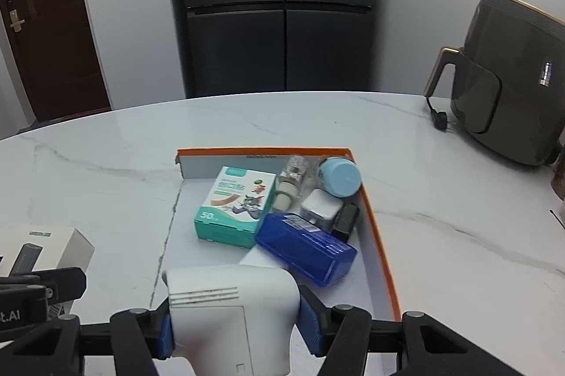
Which is the more distant of the blue case and the black refrigerator?
Answer: black refrigerator
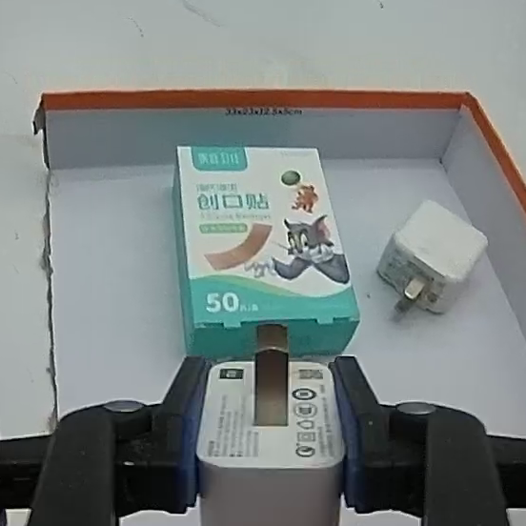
Which is the more distant of the white charger block and the orange-rimmed box tray?
Answer: orange-rimmed box tray
